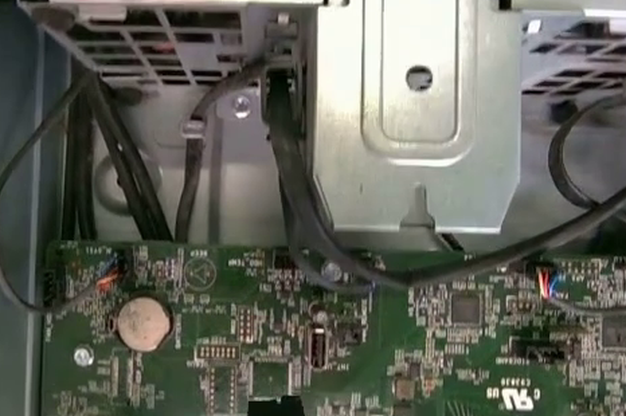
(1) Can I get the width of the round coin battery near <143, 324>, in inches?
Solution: 0.8 inches, roughly.
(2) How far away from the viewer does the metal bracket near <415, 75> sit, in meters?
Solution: Depth: 0.127 meters.
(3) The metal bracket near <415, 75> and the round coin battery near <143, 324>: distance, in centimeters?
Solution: Roughly 13.2 centimeters.
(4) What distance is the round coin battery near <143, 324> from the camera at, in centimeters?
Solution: About 20.0 centimeters.
